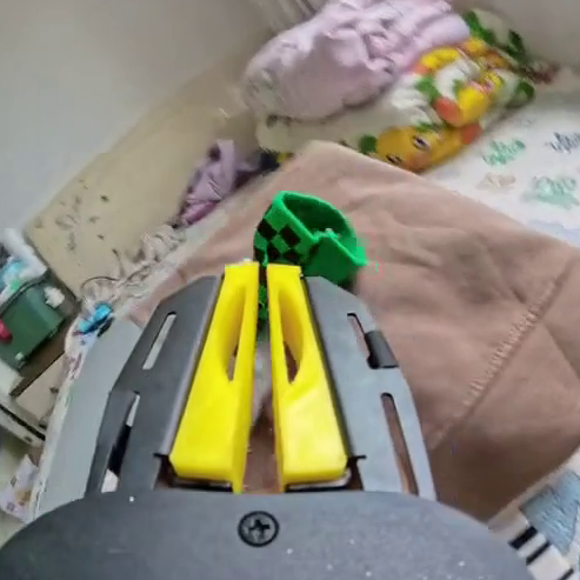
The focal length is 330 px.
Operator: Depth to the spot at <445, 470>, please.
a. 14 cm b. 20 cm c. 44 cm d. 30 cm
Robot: b.
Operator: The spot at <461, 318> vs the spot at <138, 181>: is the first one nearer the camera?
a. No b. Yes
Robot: b.
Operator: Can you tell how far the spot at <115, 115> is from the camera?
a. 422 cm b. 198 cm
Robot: b.
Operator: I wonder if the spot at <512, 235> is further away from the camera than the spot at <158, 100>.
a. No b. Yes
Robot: a.
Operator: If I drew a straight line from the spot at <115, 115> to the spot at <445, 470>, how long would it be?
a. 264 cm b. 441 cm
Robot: a.
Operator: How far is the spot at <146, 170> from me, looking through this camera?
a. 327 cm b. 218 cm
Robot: b.
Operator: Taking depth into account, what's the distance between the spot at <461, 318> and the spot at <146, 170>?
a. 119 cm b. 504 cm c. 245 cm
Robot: c.
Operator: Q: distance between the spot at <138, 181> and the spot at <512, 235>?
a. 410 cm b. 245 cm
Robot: b.
